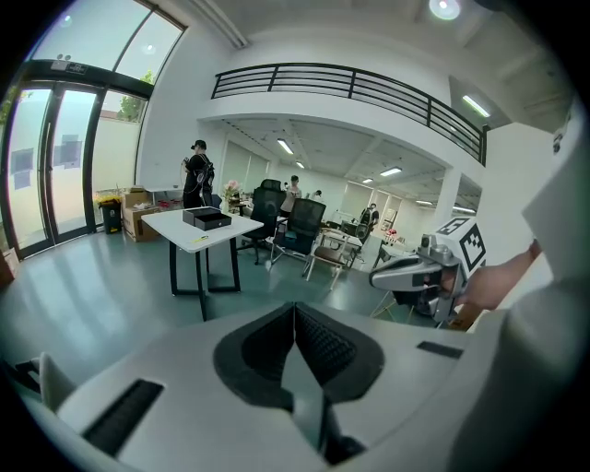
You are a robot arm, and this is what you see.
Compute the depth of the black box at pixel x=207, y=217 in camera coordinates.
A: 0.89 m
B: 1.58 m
A
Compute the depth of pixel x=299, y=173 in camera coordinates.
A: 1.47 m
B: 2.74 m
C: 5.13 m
C
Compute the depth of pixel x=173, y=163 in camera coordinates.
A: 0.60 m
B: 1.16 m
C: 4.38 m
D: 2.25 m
D
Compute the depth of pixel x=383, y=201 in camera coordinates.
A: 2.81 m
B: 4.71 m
B
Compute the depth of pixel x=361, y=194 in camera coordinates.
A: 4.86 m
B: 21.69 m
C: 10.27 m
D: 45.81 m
A
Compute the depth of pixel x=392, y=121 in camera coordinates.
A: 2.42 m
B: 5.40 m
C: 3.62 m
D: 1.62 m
D
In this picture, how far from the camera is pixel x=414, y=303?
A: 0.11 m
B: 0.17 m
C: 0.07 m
B
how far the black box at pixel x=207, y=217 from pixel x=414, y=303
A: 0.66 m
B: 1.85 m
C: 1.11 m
C
